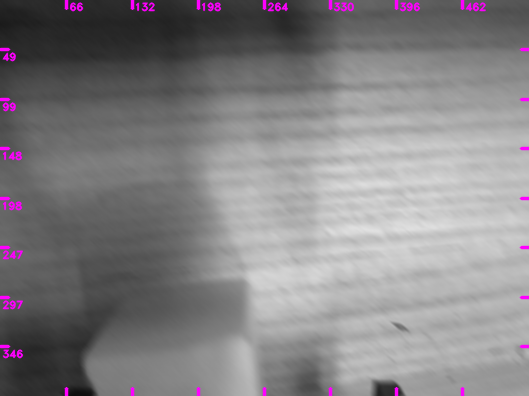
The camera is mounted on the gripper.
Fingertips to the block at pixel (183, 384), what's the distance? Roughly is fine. Measured from the fingertips, the block at pixel (183, 384) is 0.03 m away.
